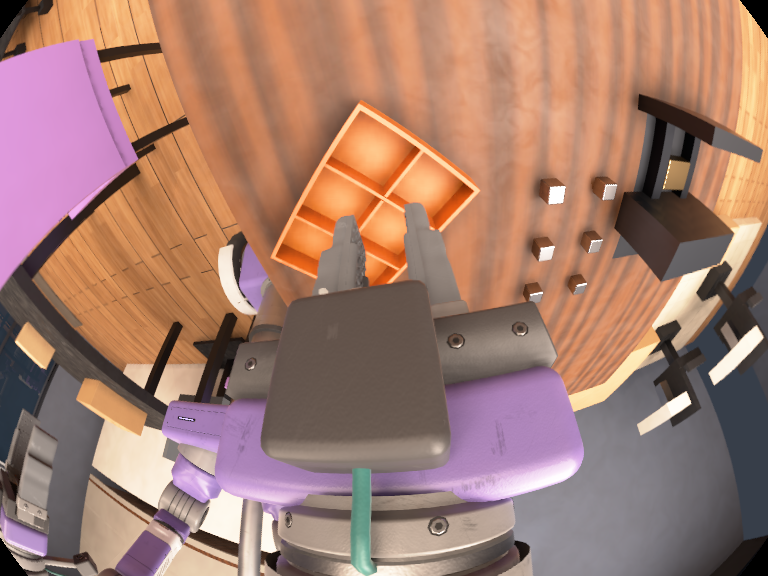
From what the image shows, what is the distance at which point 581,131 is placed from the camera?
0.204m

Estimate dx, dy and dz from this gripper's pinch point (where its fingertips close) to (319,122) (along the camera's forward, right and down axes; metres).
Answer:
(0.056, -0.057, -0.114)

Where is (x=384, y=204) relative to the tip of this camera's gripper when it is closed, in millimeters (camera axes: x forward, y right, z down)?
(114, 1, -50)

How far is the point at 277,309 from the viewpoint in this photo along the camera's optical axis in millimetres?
754

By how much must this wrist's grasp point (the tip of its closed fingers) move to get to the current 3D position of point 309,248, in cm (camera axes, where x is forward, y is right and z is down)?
(14.9, -8.4, -1.2)

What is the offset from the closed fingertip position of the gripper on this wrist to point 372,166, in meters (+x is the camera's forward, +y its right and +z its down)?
(0.085, -0.011, -0.080)

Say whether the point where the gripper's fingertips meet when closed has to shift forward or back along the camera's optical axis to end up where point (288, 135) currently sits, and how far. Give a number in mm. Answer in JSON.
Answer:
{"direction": "forward", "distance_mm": 62}

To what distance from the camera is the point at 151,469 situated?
1.293 meters

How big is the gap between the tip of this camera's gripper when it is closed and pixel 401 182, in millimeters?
120

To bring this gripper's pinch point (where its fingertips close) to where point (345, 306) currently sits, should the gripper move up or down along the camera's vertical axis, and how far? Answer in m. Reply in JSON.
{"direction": "down", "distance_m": 0.037}

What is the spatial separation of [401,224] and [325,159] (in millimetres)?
109

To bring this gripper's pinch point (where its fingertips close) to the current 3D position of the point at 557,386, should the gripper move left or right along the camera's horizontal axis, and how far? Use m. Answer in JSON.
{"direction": "right", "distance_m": 0.041}

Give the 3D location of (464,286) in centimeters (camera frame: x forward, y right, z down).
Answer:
(35.9, 10.8, -0.2)

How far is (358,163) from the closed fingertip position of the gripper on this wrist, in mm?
118

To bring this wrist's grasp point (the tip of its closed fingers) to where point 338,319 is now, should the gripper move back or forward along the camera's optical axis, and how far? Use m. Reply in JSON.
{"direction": "back", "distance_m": 0.102}

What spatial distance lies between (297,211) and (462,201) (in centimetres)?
15.4

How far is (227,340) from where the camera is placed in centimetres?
142.2

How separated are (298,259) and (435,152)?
183 mm

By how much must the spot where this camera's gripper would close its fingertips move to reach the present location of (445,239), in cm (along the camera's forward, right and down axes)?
(15.1, 7.0, -2.2)

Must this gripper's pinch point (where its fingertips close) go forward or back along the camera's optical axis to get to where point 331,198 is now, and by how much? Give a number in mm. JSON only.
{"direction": "forward", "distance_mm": 107}
